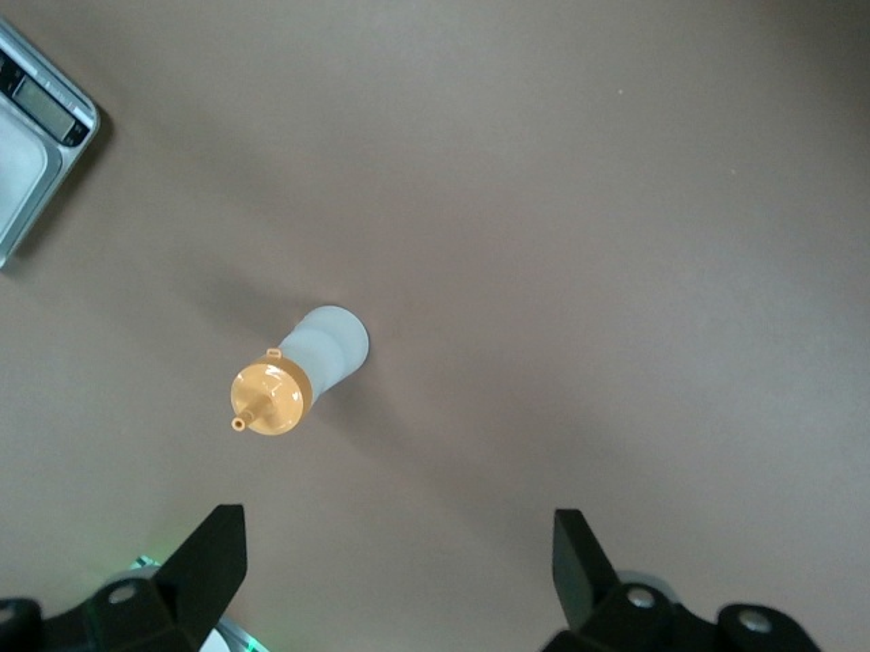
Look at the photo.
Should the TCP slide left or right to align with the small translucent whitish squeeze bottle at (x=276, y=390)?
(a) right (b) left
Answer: (b) left
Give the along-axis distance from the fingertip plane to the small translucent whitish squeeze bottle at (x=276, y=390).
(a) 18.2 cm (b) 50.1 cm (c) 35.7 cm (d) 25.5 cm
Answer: (a) 18.2 cm
